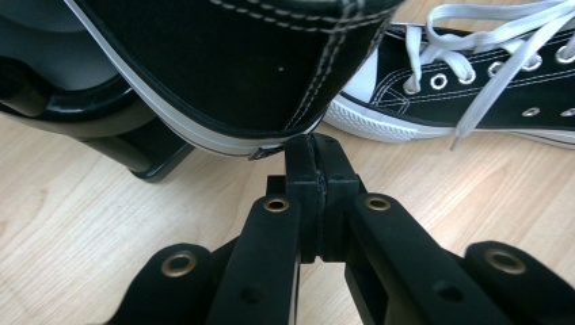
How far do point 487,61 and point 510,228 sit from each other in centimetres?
12.2

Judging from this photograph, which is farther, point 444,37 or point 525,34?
point 444,37

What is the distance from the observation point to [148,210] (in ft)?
0.70

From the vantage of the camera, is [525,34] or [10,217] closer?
[525,34]

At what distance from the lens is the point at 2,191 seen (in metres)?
0.21

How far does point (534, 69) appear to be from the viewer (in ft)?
0.55

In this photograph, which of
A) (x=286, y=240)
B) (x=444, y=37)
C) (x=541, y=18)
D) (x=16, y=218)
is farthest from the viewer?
(x=16, y=218)

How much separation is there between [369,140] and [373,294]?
0.552 ft

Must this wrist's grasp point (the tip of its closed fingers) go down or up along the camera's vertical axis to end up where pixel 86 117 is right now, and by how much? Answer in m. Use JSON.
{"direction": "up", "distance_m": 0.021}

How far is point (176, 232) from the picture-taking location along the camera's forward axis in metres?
0.21

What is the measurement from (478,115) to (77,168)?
28.1 centimetres

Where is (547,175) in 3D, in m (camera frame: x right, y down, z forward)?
(0.198, 0.010, 0.222)

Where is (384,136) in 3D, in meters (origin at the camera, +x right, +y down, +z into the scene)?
(0.069, -0.019, 0.211)

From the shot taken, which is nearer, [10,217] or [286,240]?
[286,240]

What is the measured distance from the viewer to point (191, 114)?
99 millimetres

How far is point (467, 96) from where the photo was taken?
0.601 ft

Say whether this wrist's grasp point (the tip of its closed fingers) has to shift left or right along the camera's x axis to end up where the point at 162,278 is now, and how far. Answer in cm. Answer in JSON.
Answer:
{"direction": "left", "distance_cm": 3.4}

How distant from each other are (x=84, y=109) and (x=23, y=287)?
163mm

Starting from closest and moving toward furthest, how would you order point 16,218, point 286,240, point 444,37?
point 286,240 → point 444,37 → point 16,218

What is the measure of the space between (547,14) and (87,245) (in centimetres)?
31.5

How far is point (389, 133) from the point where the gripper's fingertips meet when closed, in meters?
0.12

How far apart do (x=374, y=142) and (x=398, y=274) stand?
0.18 m

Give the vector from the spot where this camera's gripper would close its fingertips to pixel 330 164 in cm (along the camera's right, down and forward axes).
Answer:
(0.4, -0.1, -1.7)

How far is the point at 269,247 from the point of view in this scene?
6.3 centimetres

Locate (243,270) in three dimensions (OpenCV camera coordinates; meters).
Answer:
(-0.009, 0.021, 0.057)

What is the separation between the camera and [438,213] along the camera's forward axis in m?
0.21

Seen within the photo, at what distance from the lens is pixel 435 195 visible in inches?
8.56
